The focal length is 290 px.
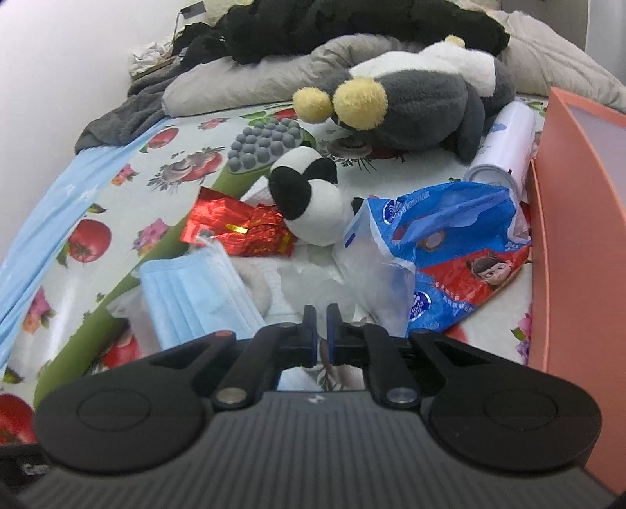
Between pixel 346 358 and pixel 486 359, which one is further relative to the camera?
pixel 346 358

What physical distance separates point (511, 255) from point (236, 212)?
0.241 meters

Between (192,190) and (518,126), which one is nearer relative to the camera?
(518,126)

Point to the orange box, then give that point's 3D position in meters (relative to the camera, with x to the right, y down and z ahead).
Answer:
(567, 235), at (0.164, -0.005, 0.137)

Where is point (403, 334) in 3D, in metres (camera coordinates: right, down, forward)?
(0.055, 0.058, 0.174)

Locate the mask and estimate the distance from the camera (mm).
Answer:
(192, 294), 203 mm

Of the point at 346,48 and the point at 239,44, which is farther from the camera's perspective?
the point at 239,44

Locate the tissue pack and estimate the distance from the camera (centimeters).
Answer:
[450, 243], 19.2 centimeters

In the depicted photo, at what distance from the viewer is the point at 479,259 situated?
0.195 m

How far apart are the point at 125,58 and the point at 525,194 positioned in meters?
1.957

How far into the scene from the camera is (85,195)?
411 millimetres

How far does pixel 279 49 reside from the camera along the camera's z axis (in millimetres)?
503

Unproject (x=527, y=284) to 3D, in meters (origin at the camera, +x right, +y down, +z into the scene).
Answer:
(0.171, 0.034, 0.191)

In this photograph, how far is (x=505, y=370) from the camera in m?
0.062

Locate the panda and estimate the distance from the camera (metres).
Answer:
(309, 200), 0.206 metres

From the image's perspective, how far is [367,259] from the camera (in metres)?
0.193

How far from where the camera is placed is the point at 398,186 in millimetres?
289

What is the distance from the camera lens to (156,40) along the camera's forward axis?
1289mm

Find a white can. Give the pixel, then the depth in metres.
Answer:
(505, 149), 0.222 metres

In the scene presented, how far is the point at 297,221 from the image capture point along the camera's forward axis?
21.1cm

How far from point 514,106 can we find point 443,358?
368 millimetres

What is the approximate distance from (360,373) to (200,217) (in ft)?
0.622
